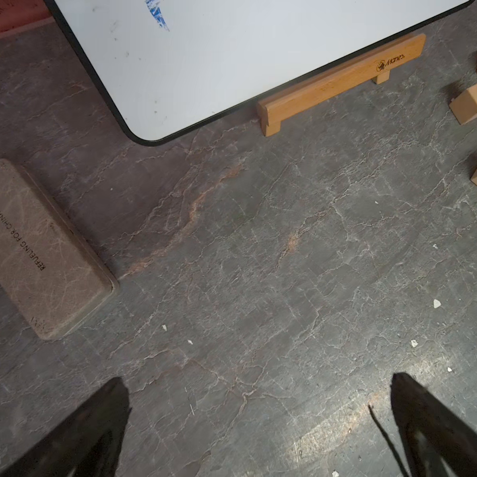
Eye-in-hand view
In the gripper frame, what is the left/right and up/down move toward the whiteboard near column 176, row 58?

Go 64 mm to the left and 110 mm up.

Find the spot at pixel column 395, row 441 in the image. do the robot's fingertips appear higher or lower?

In the image, the robot's fingertips appear higher than the spot at pixel column 395, row 441.

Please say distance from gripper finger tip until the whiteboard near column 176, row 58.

Close to 221 mm.

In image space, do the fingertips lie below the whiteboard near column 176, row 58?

Yes.

